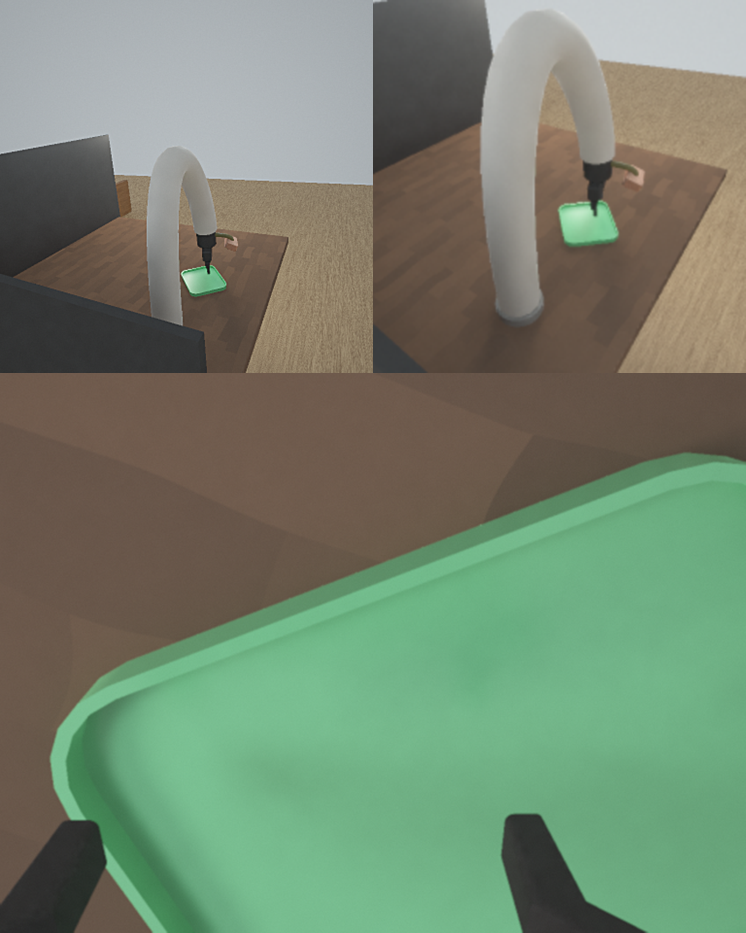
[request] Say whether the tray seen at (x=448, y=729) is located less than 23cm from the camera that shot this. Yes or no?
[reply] Yes.
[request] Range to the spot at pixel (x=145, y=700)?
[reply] 13.2cm.
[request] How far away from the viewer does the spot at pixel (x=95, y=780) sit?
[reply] 14.0cm.
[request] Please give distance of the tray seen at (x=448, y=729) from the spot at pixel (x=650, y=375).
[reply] 7.3cm.
